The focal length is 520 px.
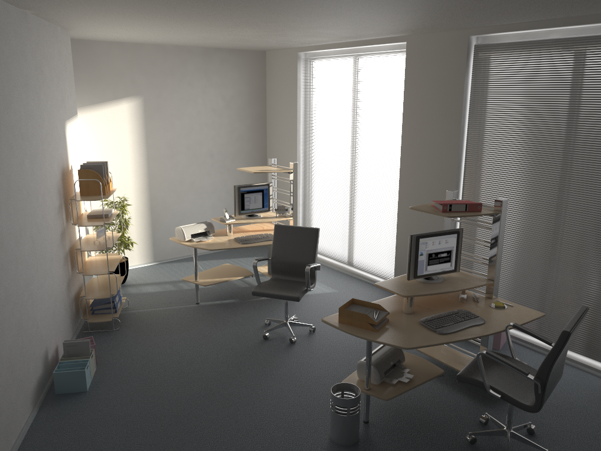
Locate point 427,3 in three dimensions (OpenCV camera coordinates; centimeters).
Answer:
(90, -157, 368)

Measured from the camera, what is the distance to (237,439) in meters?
3.67

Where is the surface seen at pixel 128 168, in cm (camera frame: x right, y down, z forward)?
(-230, -77, 696)

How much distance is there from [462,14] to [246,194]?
3153mm

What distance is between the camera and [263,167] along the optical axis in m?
6.49

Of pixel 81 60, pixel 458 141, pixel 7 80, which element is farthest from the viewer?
pixel 81 60

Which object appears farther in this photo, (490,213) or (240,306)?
(240,306)

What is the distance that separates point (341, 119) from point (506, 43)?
2.43 meters

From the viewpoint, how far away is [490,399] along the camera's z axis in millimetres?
4177

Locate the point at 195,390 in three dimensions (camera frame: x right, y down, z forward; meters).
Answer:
(-0.86, 1.35, 4.28)

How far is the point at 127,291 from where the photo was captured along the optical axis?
6.40 m

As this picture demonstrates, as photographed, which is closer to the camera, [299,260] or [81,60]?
[299,260]

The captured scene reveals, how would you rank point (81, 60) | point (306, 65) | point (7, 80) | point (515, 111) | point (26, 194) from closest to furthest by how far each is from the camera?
1. point (7, 80)
2. point (26, 194)
3. point (515, 111)
4. point (81, 60)
5. point (306, 65)

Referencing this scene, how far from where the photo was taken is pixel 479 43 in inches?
201

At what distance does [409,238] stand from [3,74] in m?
3.18

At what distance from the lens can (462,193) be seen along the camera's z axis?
5.50 metres

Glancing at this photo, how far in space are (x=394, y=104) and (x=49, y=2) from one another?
3844 millimetres

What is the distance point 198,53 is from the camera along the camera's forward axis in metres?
7.23

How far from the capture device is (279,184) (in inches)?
319

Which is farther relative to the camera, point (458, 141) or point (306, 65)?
point (306, 65)

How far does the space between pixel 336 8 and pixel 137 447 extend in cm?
346

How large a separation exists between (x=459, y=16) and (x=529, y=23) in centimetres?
79

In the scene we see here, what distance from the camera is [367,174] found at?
21.6 ft
